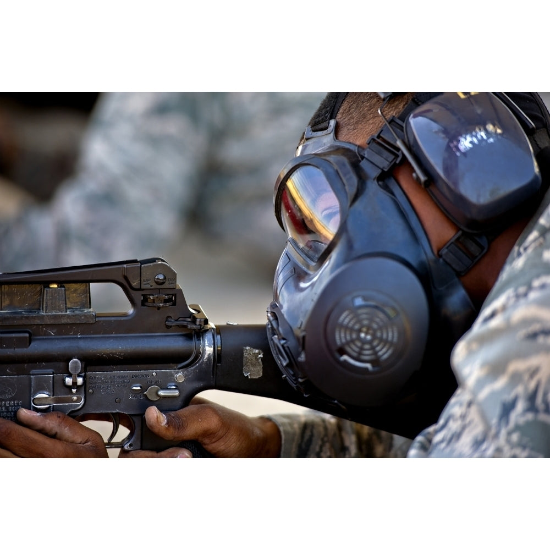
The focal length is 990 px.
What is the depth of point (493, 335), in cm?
61.9
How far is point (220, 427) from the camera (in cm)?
94.6
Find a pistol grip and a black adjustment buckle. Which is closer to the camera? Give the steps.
Pistol grip: pixel (158, 441), depth ≈ 90.2 cm
Black adjustment buckle: pixel (464, 251), depth ≈ 72.6 cm
Compare the depths: 72.6 < 90.2
Answer: black adjustment buckle
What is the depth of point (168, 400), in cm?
90.2
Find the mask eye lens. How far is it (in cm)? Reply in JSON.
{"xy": [310, 210], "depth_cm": 78.6}
